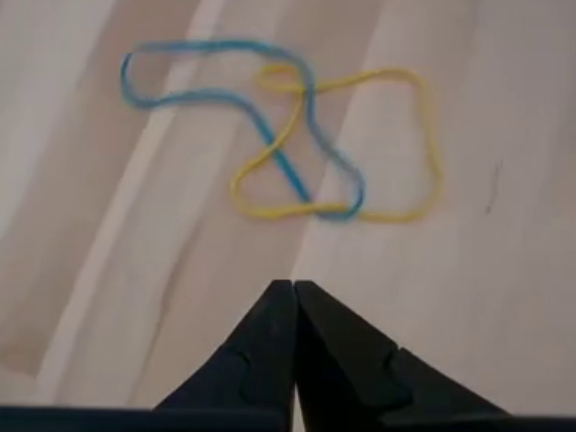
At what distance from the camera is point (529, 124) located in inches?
9.83

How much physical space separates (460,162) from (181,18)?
163 mm

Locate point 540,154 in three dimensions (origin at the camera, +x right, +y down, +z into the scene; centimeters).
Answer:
(11.4, -2.8, 24.5)

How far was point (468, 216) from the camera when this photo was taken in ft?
0.780

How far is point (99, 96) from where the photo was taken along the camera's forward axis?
259 millimetres

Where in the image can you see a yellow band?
(289, 140)

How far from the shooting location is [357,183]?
9.56 inches

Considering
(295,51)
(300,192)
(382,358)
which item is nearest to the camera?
(382,358)

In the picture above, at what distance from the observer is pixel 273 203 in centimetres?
24.0

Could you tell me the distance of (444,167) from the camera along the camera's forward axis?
244mm

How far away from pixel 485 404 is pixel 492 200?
19.1 centimetres

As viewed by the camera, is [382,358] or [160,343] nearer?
[382,358]

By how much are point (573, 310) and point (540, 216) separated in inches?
1.64

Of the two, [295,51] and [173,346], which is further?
[295,51]

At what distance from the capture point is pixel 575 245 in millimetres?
233

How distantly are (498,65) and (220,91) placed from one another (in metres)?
0.136

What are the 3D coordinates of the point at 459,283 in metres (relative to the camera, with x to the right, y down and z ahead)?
(0.073, 0.029, 0.229)

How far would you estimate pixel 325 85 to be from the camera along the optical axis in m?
0.258
